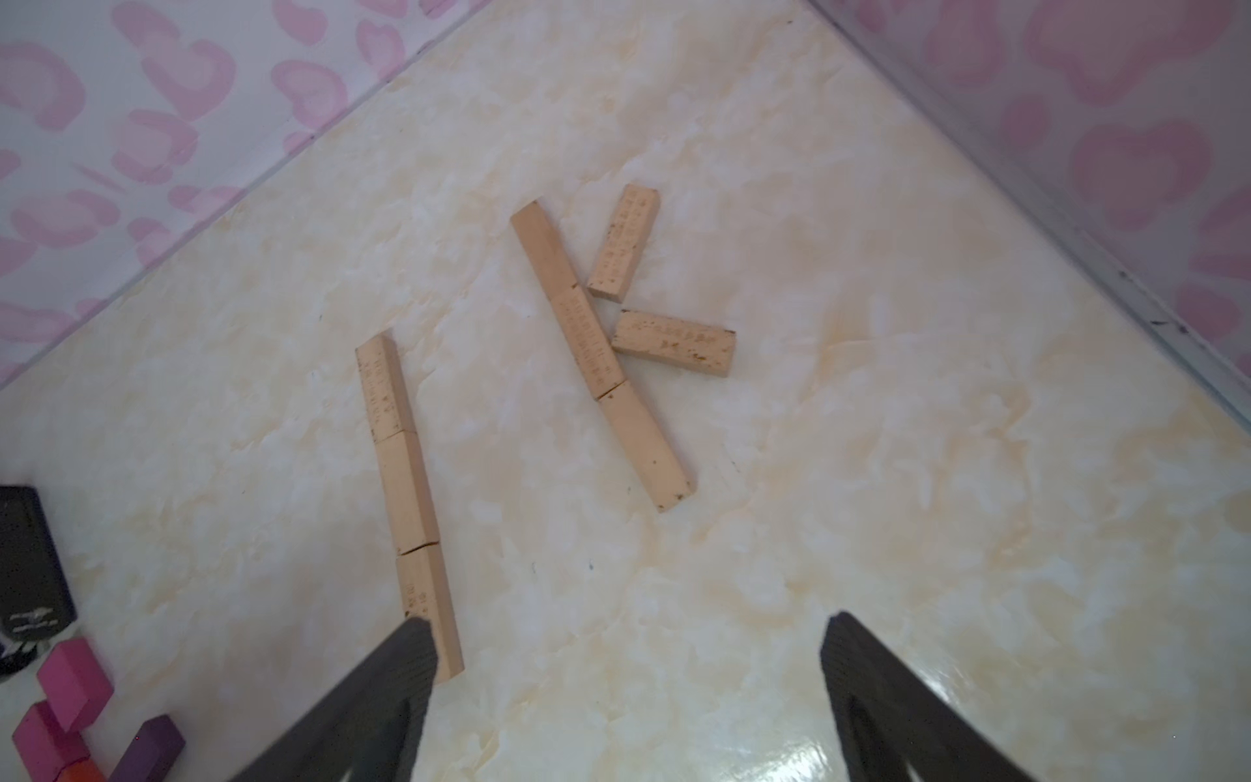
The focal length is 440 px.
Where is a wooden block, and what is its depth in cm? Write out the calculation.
Pixel: (640, 199)
Edge pixels: (603, 297), (645, 188)
Size in pixels = sqrt((645 - 603)^2 + (297 - 188)^2) = 117 px
Actual size ≈ 7.9 cm
Distance from the camera = focal length * actual size / size in pixels = 440 * 7.9 / 117 = 29.7 cm
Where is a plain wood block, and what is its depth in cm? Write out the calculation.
Pixel: (666, 481)
Edge pixels: (613, 389), (678, 502)
Size in pixels = sqrt((678 - 613)^2 + (502 - 389)^2) = 130 px
Actual size ≈ 7.5 cm
Distance from the camera = focal length * actual size / size in pixels = 440 * 7.5 / 130 = 25.4 cm
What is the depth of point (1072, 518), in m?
0.22
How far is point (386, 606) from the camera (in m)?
0.30
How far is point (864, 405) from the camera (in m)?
0.26
